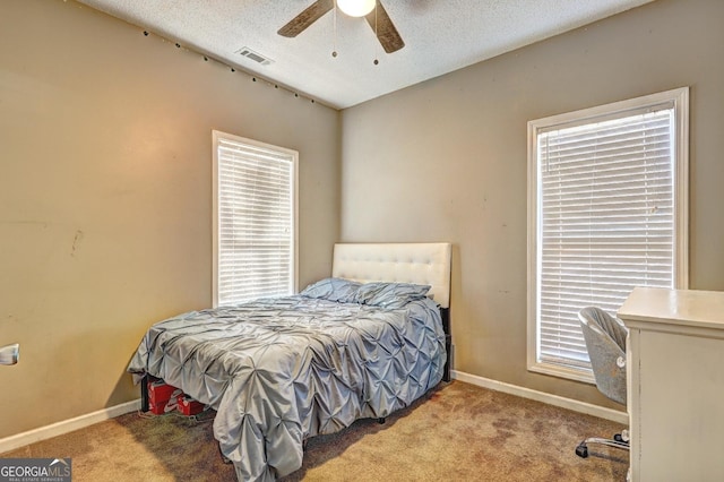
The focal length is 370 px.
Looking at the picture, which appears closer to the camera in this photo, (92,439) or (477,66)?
(92,439)

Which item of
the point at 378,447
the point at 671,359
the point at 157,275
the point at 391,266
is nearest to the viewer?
the point at 671,359

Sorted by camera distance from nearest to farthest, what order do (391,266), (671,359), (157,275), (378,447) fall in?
(671,359) → (378,447) → (157,275) → (391,266)

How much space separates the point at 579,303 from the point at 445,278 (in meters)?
1.07

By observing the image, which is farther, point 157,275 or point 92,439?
point 157,275

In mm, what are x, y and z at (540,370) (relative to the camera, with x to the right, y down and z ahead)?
(1405, 1021, 2896)

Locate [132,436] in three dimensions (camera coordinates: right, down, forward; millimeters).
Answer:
(-1489, 1269, 2389)

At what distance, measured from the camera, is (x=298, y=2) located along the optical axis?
246 cm

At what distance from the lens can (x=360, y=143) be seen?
418 cm

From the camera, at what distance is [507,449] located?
2232 millimetres

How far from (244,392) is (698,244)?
9.19 ft

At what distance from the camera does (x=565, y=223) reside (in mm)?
2826

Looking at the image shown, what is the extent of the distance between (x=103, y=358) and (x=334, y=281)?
196cm

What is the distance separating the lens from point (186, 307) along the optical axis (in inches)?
119

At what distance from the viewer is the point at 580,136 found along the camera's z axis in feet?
9.05

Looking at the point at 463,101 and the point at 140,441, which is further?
the point at 463,101

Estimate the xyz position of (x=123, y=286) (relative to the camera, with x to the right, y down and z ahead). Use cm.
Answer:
(-175, 34, 270)

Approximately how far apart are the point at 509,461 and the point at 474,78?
297 centimetres

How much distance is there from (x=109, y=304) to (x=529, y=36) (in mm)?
3739

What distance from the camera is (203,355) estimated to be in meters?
2.06

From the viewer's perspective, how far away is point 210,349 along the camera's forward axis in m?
2.07

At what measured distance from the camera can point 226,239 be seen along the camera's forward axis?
3.32 metres

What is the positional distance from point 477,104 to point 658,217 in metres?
1.64
